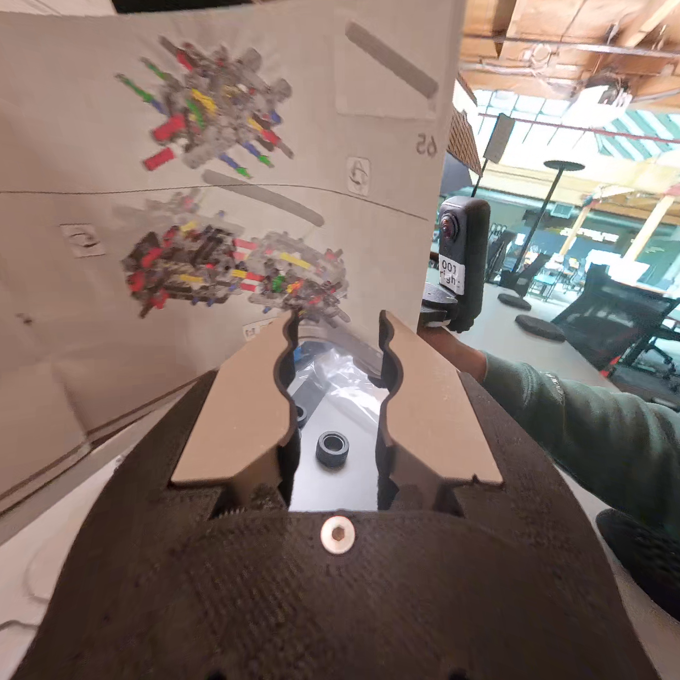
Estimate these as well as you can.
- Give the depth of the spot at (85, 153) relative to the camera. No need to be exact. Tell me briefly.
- Relative to the camera, the spot at (85, 153) sits at a depth of 6 in.
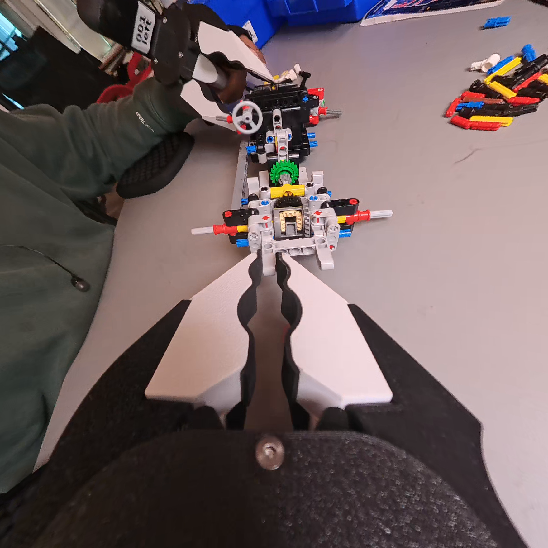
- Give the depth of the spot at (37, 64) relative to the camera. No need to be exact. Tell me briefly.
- Relative to the camera, the spot at (37, 64) sits at a depth of 36 in.
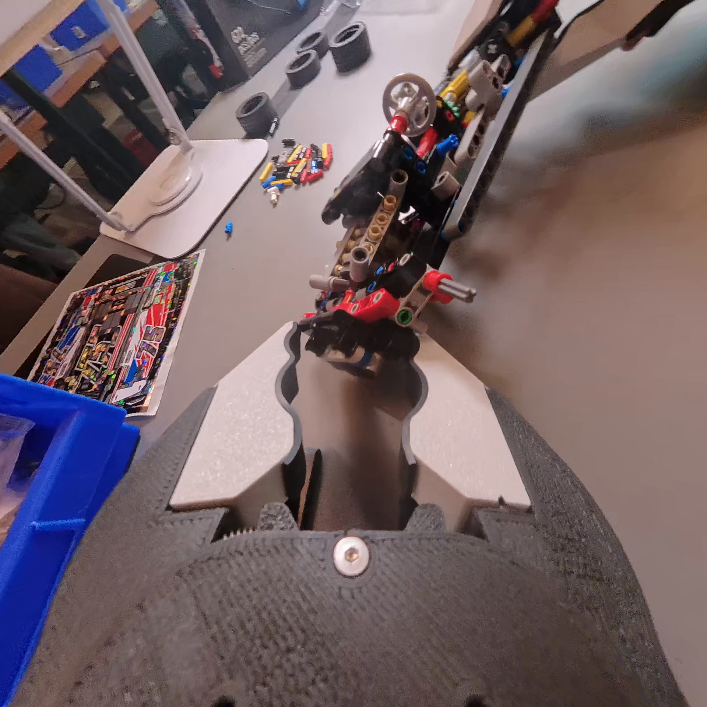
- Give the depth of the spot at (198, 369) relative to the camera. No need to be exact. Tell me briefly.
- Relative to the camera, the spot at (198, 369) sits at a depth of 9 in.
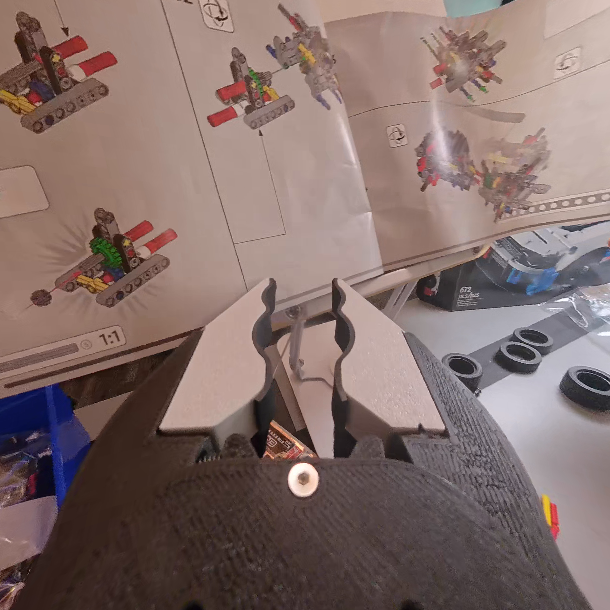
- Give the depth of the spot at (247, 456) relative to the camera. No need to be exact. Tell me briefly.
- Relative to the camera, the spot at (247, 456) sits at a depth of 2 in.
